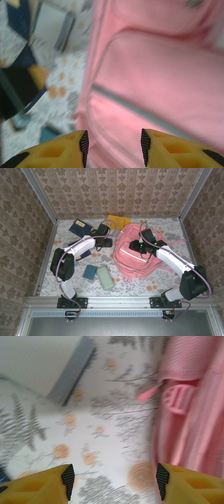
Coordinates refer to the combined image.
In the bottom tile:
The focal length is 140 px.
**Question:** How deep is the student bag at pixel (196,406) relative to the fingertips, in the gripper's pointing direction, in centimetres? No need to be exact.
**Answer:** 6

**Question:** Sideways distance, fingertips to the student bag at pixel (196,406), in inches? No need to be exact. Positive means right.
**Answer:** 3

